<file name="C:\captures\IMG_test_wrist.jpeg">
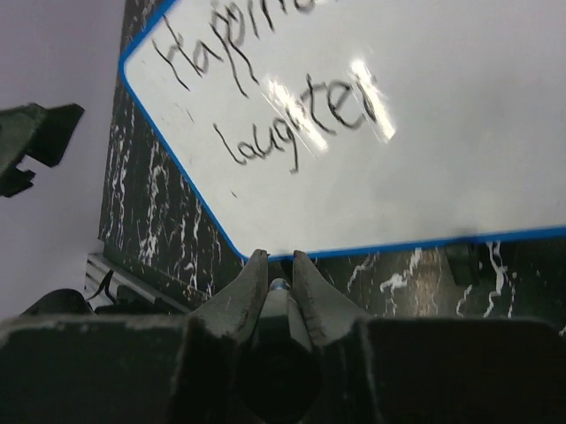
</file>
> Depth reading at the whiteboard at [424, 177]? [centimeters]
19.9 centimeters
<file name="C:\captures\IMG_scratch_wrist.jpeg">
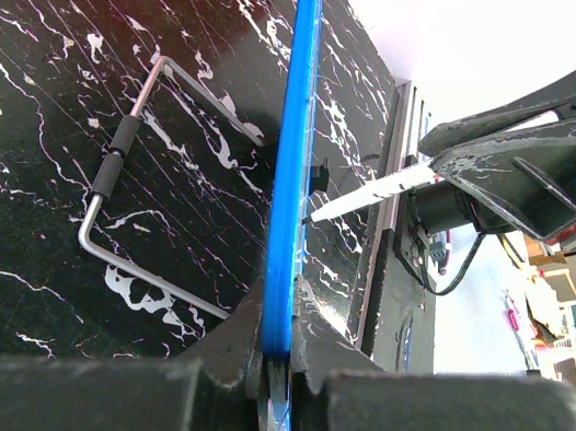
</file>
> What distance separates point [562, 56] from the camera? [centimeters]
68.3 centimeters
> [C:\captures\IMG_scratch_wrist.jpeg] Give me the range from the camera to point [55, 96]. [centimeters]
22.9 centimeters
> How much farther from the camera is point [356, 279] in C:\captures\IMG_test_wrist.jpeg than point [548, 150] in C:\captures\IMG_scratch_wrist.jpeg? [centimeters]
8.8 centimeters
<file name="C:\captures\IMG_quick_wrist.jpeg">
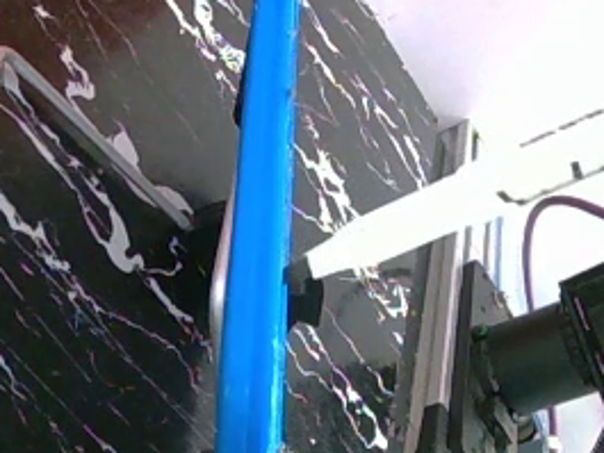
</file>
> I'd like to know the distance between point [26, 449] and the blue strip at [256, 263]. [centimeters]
18.3 centimeters
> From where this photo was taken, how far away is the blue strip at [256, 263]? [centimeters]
9.8 centimeters
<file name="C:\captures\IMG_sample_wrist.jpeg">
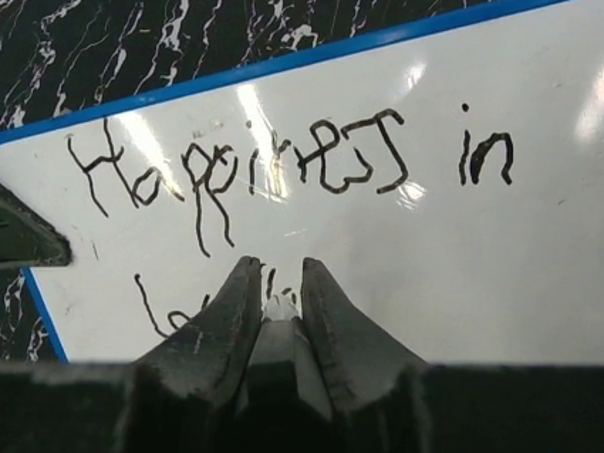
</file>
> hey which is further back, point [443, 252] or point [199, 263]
point [199, 263]
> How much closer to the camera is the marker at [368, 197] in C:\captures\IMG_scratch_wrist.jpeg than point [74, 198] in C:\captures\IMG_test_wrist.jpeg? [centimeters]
50.8 centimeters
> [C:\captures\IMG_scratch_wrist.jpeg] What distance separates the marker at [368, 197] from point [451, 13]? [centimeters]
59.2 centimeters
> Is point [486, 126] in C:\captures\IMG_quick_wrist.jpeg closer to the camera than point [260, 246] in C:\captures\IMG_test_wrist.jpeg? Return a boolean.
false
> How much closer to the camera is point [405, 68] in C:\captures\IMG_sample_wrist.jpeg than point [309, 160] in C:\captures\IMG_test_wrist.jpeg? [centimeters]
3.8 centimeters
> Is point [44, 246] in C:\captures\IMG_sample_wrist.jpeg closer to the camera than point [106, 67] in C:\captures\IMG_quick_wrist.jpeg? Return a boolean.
true
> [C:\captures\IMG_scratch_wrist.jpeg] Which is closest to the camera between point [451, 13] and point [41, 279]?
point [41, 279]
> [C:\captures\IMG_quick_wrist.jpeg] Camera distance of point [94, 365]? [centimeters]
29.3 centimeters
